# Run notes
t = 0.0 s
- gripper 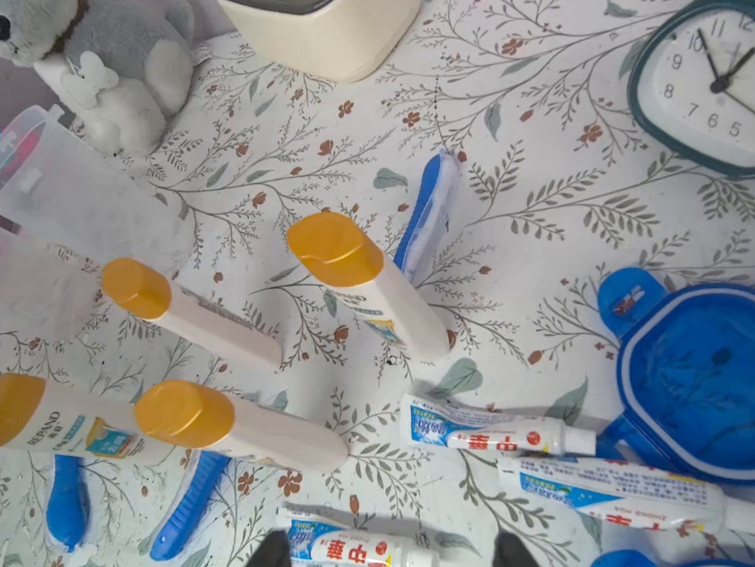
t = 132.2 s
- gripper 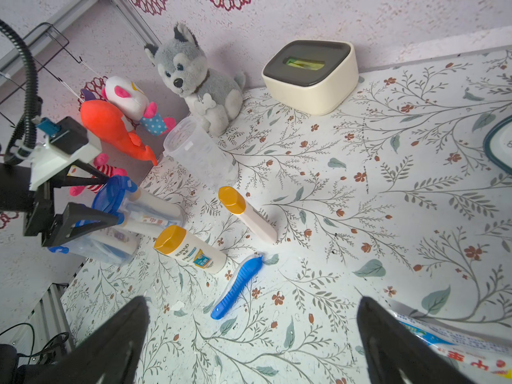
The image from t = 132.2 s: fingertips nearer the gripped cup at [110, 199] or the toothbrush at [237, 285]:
the toothbrush
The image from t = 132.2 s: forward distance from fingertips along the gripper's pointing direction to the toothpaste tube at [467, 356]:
1.7 inches
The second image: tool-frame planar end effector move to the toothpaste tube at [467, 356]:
7.2 inches to the right and 4.5 inches down
